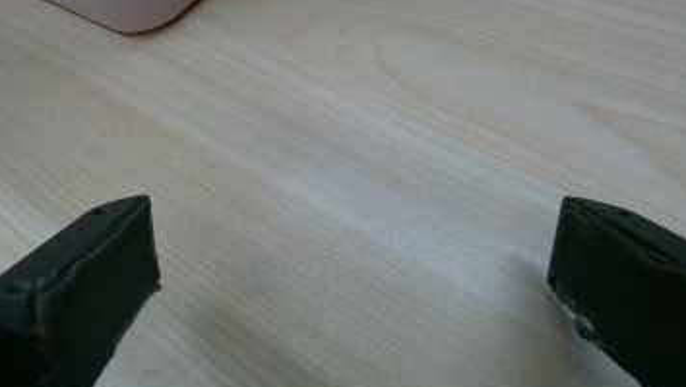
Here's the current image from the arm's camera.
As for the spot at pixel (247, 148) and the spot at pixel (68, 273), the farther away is the spot at pixel (247, 148).
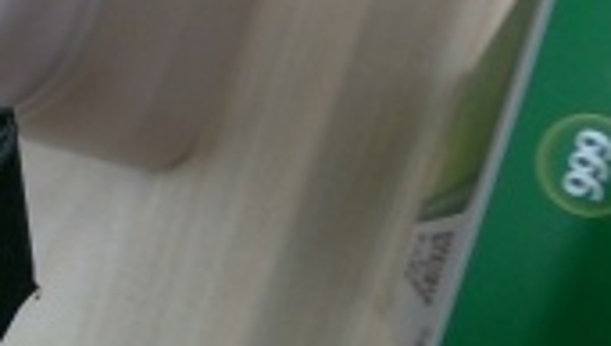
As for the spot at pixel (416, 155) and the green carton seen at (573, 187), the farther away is the spot at pixel (416, 155).
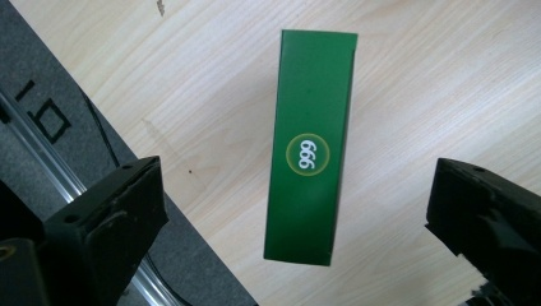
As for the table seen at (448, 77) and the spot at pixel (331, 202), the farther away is the table seen at (448, 77).
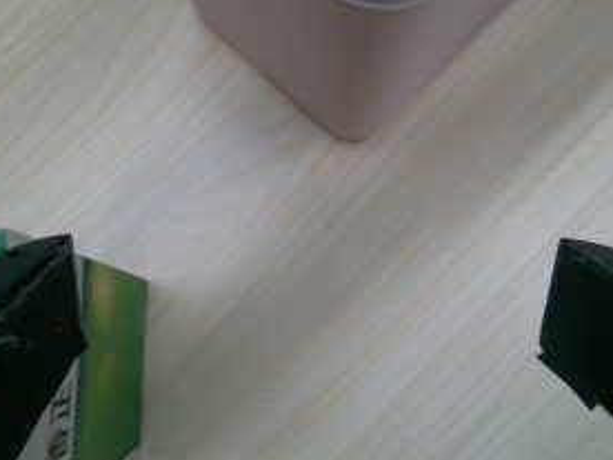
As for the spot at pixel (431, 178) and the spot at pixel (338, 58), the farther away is the spot at pixel (431, 178).
